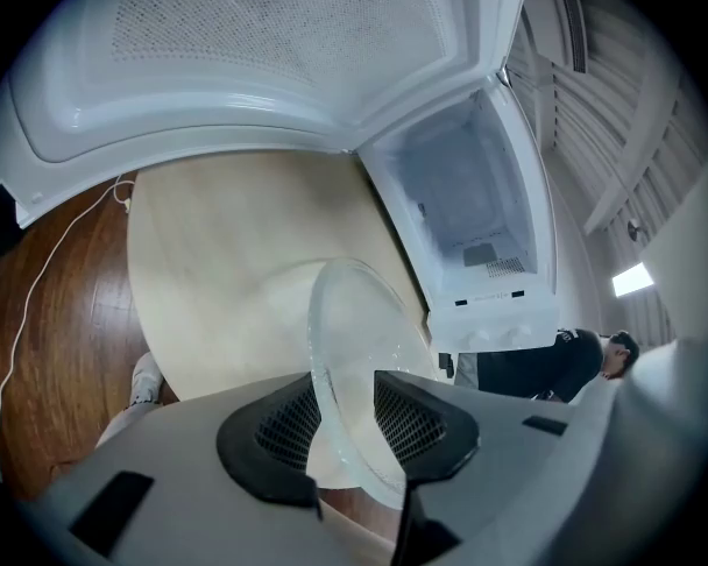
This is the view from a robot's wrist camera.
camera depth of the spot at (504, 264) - 0.275 meters.
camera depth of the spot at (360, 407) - 0.174 meters.
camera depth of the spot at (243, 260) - 0.118 meters.
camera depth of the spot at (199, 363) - 0.083 meters.
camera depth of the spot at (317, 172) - 0.195 meters.
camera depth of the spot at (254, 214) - 0.129 meters.
